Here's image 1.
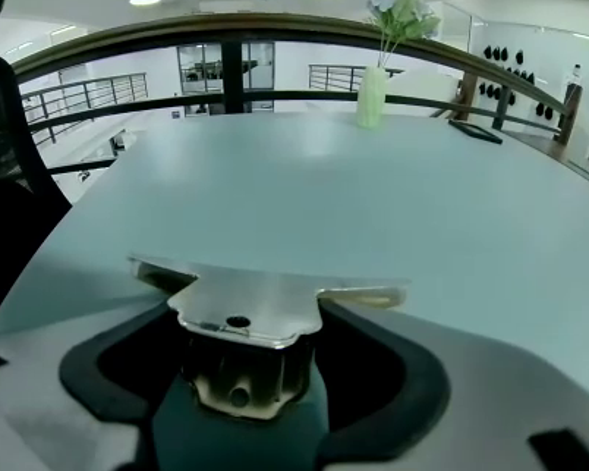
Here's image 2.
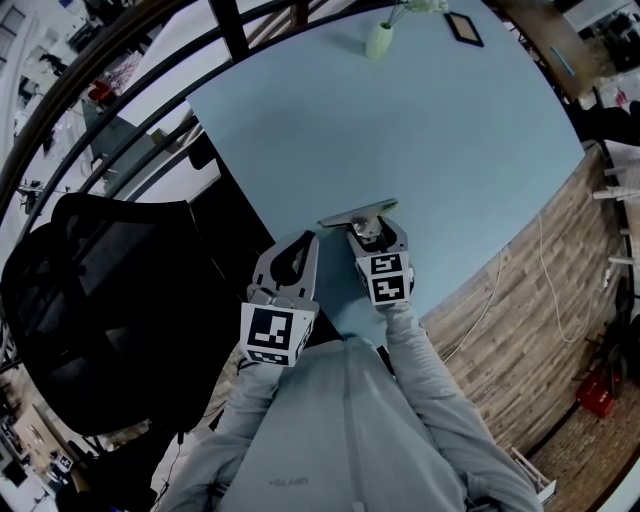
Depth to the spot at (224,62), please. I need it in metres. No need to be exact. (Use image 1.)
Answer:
0.47m
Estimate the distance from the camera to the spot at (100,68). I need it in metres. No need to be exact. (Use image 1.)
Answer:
2.72m
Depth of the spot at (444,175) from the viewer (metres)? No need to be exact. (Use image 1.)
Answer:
0.28m
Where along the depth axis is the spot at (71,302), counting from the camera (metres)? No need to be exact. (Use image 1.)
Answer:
0.10m
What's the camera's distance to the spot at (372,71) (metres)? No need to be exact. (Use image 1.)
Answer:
0.34m
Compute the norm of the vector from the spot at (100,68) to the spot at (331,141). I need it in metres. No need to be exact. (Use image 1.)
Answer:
5.83m
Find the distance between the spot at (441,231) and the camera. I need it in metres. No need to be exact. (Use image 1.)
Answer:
0.19m
